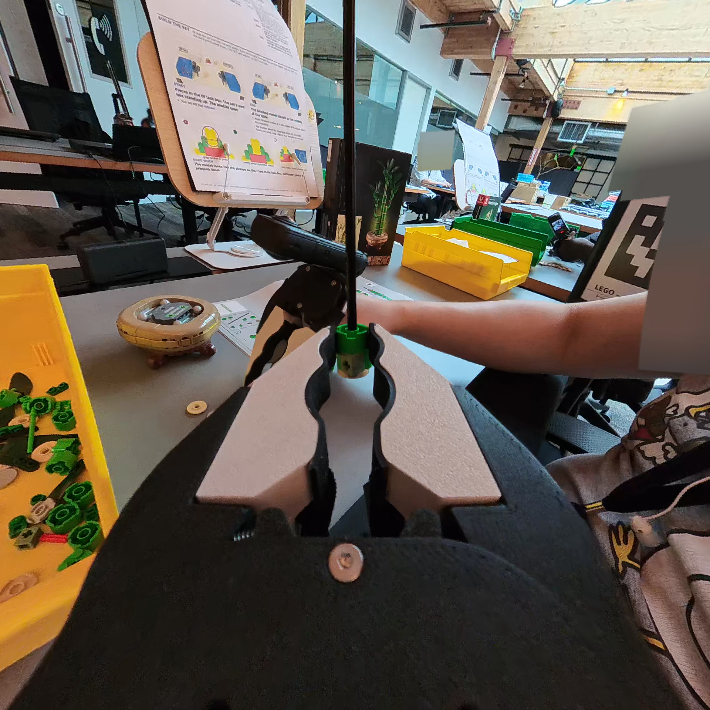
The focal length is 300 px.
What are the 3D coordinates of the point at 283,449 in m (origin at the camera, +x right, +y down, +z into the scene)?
(-0.018, 0.024, 0.075)

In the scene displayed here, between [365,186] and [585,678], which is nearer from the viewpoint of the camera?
[585,678]

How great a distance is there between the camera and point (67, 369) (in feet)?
0.69

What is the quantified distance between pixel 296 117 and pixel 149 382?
24.19 inches

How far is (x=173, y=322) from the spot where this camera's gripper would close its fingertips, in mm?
266

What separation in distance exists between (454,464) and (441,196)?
512.8 centimetres

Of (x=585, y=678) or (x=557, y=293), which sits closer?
(x=585, y=678)

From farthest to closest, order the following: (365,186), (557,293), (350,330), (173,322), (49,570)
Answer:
(557,293)
(365,186)
(173,322)
(49,570)
(350,330)

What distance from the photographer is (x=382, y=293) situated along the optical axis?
0.65m

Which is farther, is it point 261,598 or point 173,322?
point 173,322

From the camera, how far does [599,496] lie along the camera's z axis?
0.915ft

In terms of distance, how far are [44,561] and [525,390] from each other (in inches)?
18.50

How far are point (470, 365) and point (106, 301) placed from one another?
1.815ft

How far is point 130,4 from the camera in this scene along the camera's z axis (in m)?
3.04

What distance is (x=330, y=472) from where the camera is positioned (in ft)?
0.87

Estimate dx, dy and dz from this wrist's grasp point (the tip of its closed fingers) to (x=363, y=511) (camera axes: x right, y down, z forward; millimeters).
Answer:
(7, 138, 83)

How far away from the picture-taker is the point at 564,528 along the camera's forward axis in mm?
58

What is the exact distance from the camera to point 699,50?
3932 mm

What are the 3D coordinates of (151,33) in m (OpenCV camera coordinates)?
(-0.299, -0.472, 0.437)

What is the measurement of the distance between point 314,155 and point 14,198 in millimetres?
4082

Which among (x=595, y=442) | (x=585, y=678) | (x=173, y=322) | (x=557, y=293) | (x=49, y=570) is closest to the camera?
(x=585, y=678)

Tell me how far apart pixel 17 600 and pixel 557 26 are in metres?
7.79

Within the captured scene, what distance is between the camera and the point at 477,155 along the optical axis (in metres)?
1.53

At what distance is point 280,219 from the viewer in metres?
0.24

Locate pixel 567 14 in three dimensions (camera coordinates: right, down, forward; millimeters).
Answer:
(3297, -5273, 4615)

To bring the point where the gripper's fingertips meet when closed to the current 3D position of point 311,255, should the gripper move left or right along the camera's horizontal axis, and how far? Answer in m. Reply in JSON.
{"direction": "left", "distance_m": 0.037}

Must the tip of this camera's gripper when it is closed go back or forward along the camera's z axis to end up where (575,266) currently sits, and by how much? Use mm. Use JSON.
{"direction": "forward", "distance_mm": 1019}
